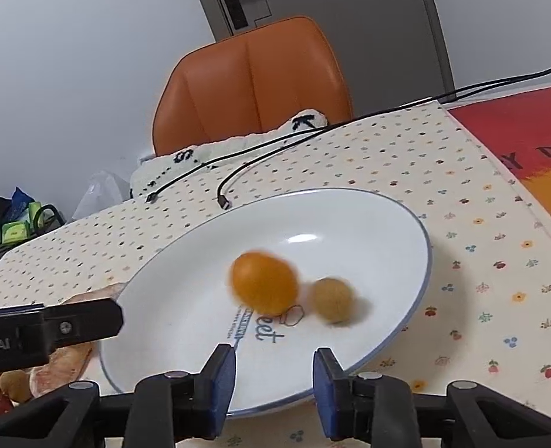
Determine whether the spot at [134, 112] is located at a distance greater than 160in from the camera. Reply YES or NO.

NO.

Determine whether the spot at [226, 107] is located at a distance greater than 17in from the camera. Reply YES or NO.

YES.

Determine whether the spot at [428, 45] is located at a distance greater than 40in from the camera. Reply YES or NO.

YES.

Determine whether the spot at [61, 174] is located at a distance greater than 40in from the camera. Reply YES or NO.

YES.

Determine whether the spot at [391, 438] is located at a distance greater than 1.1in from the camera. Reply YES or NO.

YES.

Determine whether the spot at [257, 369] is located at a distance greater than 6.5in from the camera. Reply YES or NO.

YES.

